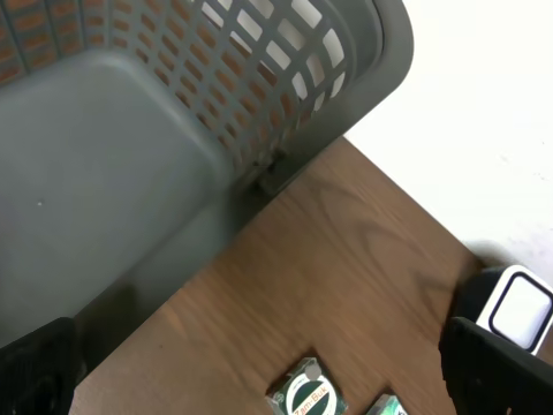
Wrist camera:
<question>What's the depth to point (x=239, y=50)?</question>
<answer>Point (x=239, y=50) sits about 12.6 in away.</answer>
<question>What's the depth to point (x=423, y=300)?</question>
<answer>Point (x=423, y=300) sits about 20.1 in away.</answer>
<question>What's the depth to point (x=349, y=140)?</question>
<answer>Point (x=349, y=140) sits about 22.1 in away.</answer>
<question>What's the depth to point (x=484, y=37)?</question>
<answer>Point (x=484, y=37) sits about 14.6 in away.</answer>
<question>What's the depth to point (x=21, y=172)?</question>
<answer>Point (x=21, y=172) sits about 13.2 in away.</answer>
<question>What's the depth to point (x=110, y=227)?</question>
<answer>Point (x=110, y=227) sits about 14.0 in away.</answer>
